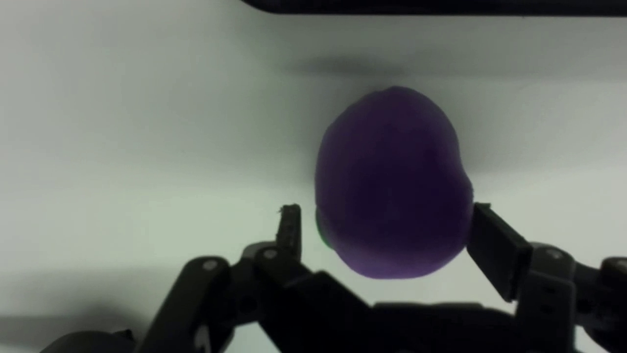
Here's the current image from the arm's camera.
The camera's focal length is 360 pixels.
[request] Do you know how wide the purple plush toy is? Round it. Reply in plain English.
[reply] The purple plush toy: about 2 inches.
[request] At what distance from the camera does the purple plush toy appear? Round it. Reply in plain English.
[reply] It's roughly 5 inches from the lens.
